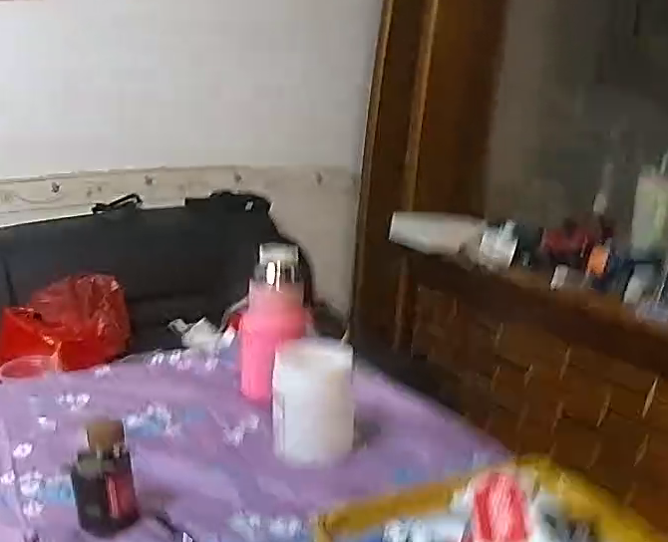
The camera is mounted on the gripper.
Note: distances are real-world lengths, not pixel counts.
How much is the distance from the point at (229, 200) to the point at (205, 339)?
Roughly 54cm.
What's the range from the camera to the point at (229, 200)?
I'd say 192cm.
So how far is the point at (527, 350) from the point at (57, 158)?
145cm
